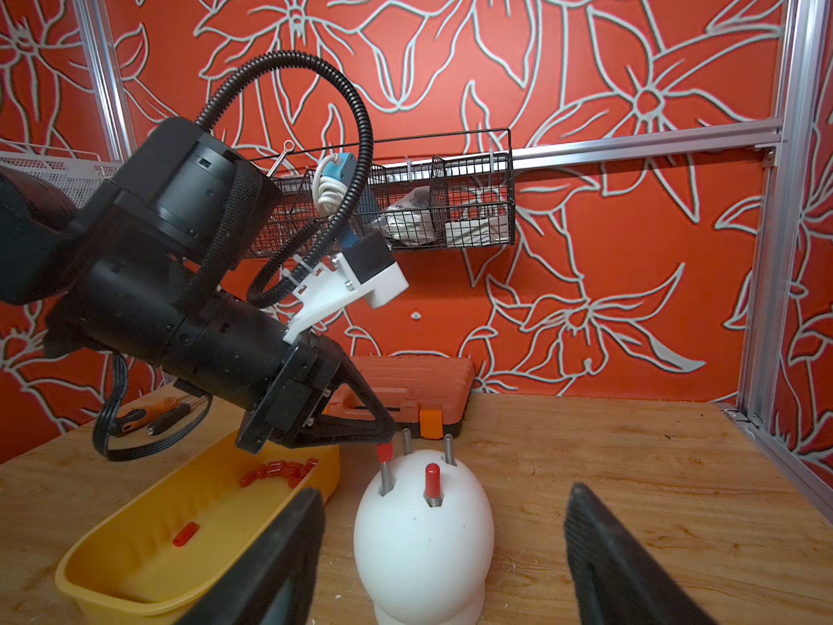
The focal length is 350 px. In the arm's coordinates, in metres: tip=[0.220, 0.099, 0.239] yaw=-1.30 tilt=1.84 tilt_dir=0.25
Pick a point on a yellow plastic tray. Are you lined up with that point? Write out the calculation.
Yellow plastic tray: pixel (130, 578)
Spot straight below the gripper: below the picture
Error right in the picture ≈ -0.323 m
Error up in the picture ≈ 0.202 m
Picture right, in the arm's axes = (cos(yaw), sin(yaw)) = (cos(-1.30), sin(-1.30)) = (0.267, -0.964)
Picture up, in the arm's axes = (-sin(yaw), cos(yaw)) = (0.964, 0.267)
Move = error right × picture right + error up × picture up = -0.323 × (0.267, -0.964) + 0.202 × (0.964, 0.267) = (0.108, 0.365) m
Target = tip + move = (0.220, 0.099) + (0.108, 0.365) = (0.328, 0.464) m
Distance to move = √(0.108² + 0.365²) = 0.381 m
Lined up (within 0.02 m)? 0.381 ≥ 0.02, so no
